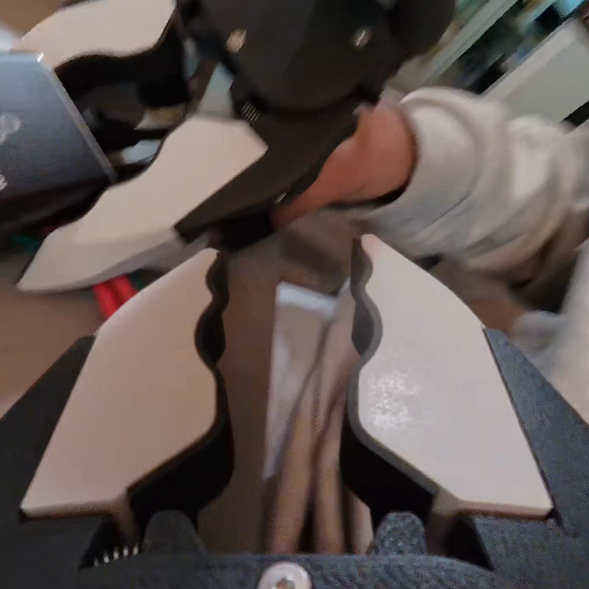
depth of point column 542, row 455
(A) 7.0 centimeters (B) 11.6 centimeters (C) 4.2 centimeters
(A) 7.0 centimeters
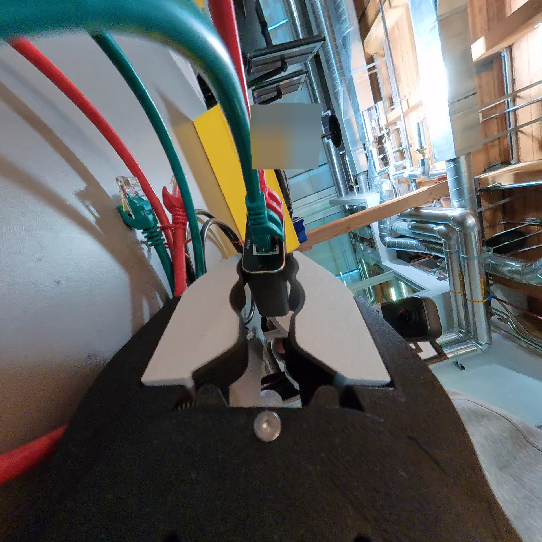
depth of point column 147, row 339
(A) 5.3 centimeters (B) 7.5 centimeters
(B) 7.5 centimeters
